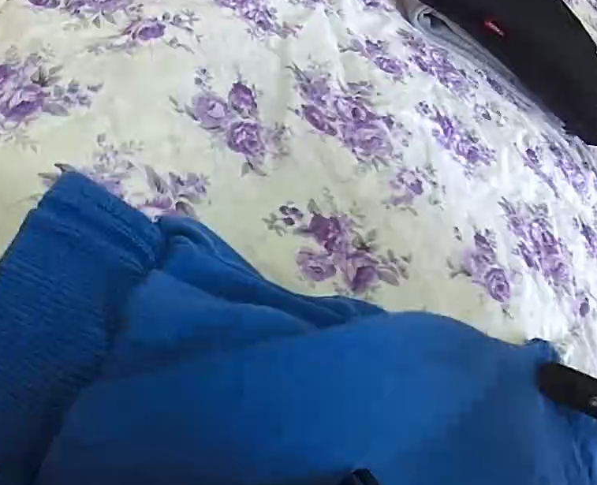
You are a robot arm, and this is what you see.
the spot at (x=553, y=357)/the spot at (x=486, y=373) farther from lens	the spot at (x=553, y=357)
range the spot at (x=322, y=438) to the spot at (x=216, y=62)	7.1 inches
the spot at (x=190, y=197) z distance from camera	6.9 inches
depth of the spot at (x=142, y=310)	4.0 inches
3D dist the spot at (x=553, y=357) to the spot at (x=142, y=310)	9.2 inches
